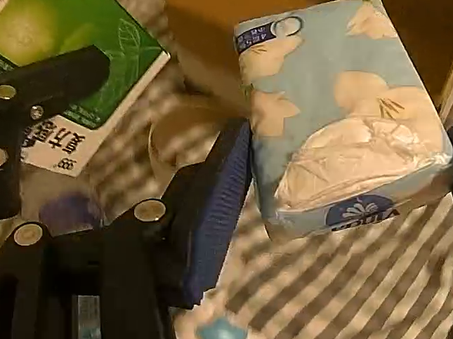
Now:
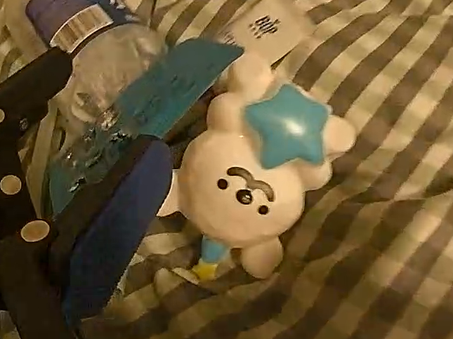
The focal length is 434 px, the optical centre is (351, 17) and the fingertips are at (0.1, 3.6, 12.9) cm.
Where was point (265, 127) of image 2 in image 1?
out of view
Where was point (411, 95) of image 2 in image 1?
[310, 318]
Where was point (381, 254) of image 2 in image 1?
out of view
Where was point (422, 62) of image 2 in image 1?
[322, 294]
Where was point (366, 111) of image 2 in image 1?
[277, 326]
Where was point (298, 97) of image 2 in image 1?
[226, 324]
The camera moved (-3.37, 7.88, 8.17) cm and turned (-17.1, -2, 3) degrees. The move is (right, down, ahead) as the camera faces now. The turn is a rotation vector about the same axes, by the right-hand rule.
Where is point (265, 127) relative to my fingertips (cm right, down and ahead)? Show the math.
Same point in image 1: out of view, so can't triangulate
Depth by eye ≈ 13.0 cm
Right of the camera = (x - centre x) · depth / focal length = (265 - 351) · 13.0 / 434 = -2.6 cm
Down from the camera = (y - centre y) · depth / focal length = (127 - 17) · 13.0 / 434 = 3.3 cm
Offset = (right, down, depth) - fingertips = (-2.6, 3.3, 13.0) - (0.1, 3.6, 12.9) = (-2.7, -0.3, 0.1) cm
Between the fingers? maybe
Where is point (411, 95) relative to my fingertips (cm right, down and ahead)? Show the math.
Same point in image 1: (310, 318)
Lens distortion: too large to triangulate
Depth by eye ≈ 17.4 cm
Right of the camera = (x - centre x) · depth / focal length = (411 - 351) · 17.4 / 434 = 2.4 cm
Down from the camera = (y - centre y) · depth / focal length = (95 - 17) · 17.4 / 434 = 3.1 cm
Offset = (right, down, depth) - fingertips = (2.4, 3.1, 17.4) - (0.1, 3.6, 12.9) = (2.3, -0.5, 4.5) cm
Between the fingers? no
